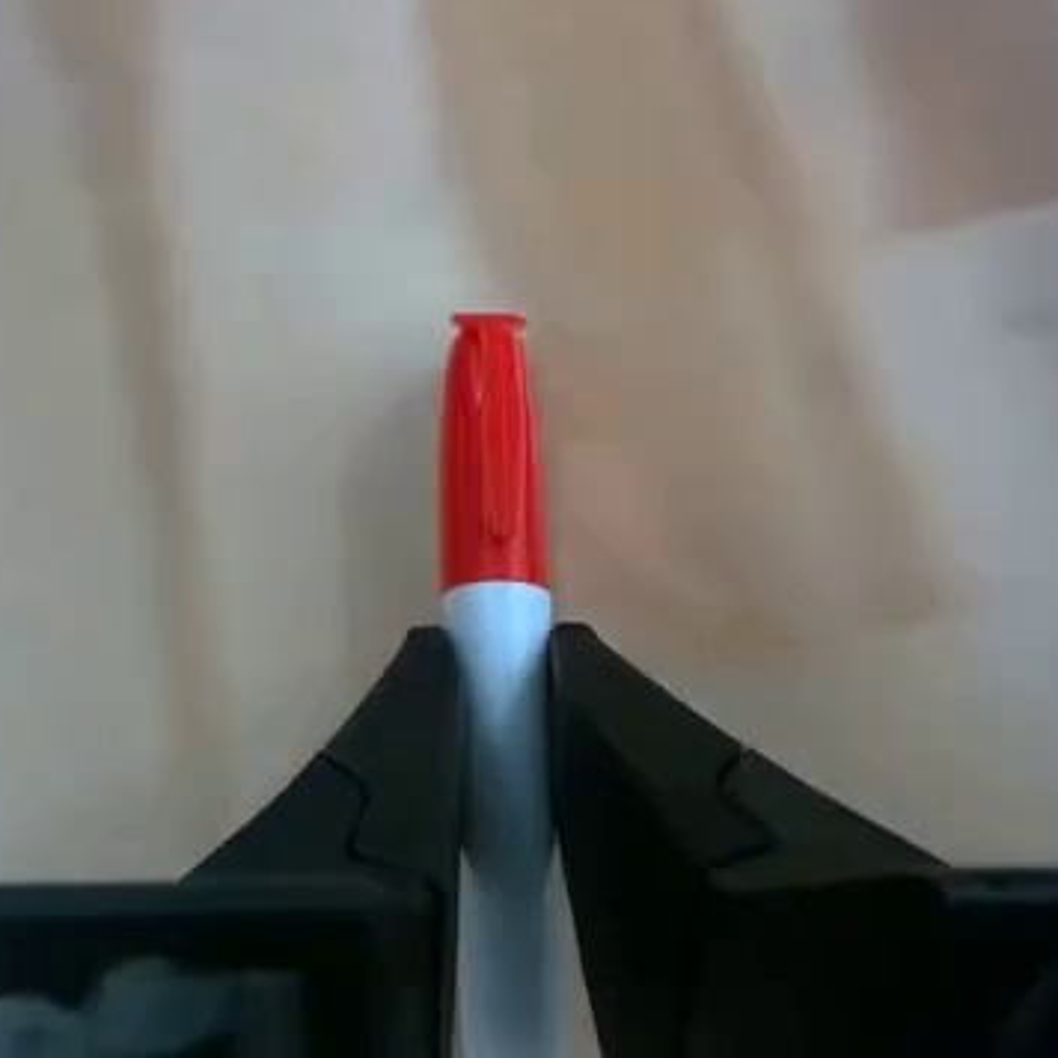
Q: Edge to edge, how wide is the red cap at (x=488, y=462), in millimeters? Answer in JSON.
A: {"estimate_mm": 10}
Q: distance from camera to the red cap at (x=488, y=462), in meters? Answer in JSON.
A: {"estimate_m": 0.103}
